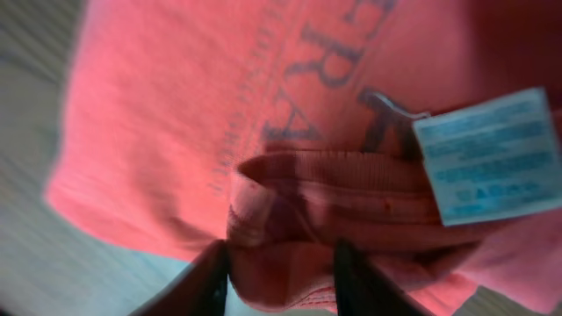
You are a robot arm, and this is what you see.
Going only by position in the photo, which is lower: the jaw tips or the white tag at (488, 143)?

The jaw tips.

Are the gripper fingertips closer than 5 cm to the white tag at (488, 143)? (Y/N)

N.

